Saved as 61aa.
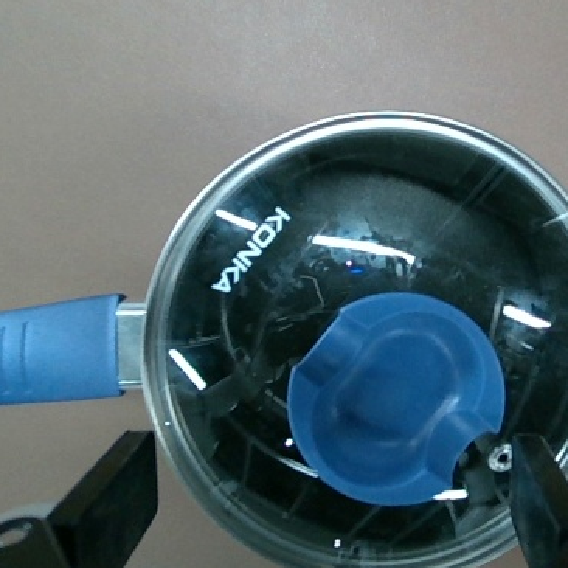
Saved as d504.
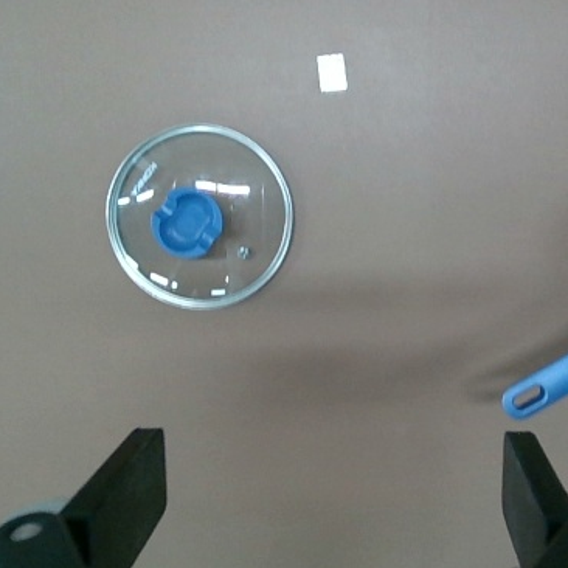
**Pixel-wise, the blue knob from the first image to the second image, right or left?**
left

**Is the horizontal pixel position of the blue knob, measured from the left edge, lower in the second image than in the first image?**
yes

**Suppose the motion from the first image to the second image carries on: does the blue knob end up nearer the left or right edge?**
left

